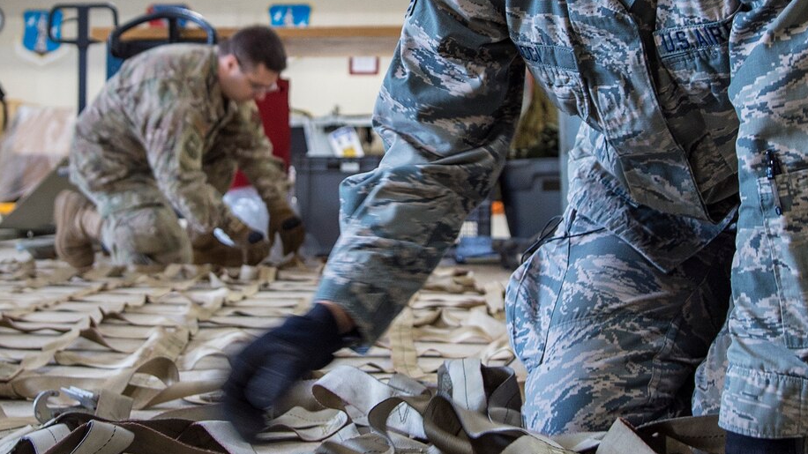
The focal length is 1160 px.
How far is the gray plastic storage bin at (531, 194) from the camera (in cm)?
459.4
